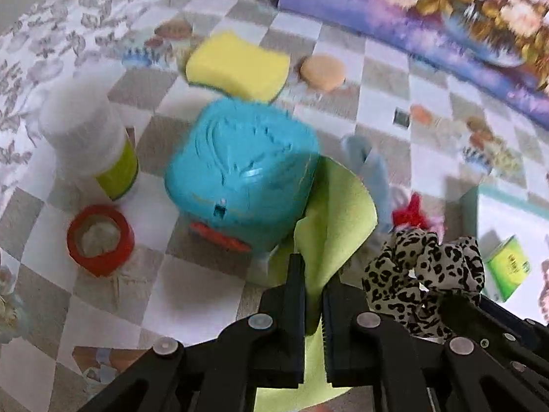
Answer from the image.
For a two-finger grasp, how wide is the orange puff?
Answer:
5.1 cm.
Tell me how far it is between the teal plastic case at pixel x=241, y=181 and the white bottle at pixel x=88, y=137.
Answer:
10.2 cm.
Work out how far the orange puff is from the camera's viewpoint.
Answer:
32.1 cm.
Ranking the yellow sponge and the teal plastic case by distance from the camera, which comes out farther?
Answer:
The yellow sponge.
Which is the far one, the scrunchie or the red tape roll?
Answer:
The red tape roll.
